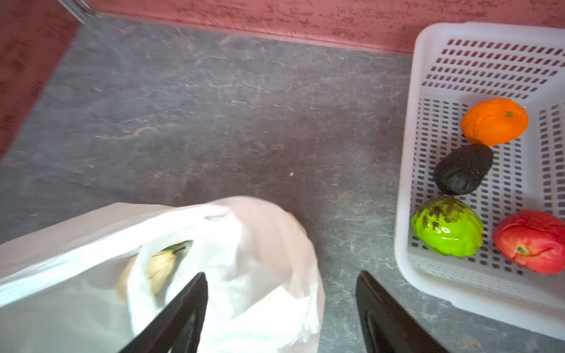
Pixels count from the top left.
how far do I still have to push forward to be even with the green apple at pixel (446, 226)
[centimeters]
about 13.2 centimeters
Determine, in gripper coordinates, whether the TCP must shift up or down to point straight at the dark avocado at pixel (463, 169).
down
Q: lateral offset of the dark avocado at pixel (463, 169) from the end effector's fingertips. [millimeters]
right: 269 millimeters
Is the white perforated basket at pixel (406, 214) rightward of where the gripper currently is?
yes
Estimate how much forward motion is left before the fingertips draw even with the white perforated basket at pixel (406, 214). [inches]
about 4.9 inches
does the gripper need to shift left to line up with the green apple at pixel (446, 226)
no
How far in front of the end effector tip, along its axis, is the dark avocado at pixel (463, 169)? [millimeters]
about 192 millimeters
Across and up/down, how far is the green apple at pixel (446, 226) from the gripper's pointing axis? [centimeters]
right: 21.6 centimeters and down: 8.4 centimeters
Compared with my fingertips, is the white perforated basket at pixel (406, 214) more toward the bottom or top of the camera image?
top
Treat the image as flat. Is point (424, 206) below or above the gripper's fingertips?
above
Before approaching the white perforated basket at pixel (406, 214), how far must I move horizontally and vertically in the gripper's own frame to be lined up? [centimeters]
right: 15.3 centimeters and down: 6.0 centimeters
